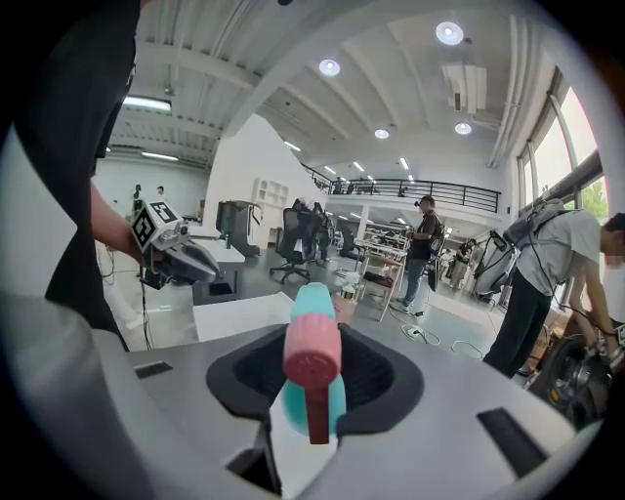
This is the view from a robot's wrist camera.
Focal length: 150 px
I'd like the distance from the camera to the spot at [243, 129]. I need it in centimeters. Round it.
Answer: The camera is 274 centimeters from the spot at [243, 129].
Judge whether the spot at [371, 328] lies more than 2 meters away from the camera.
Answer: Nope.
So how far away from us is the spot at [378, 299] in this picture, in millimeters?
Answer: It's about 2150 millimeters away.
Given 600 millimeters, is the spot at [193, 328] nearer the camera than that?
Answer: Nope.
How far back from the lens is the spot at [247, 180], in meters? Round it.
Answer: Estimated at 3.44 meters.
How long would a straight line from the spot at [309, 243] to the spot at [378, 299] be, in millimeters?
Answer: ~1379 millimeters
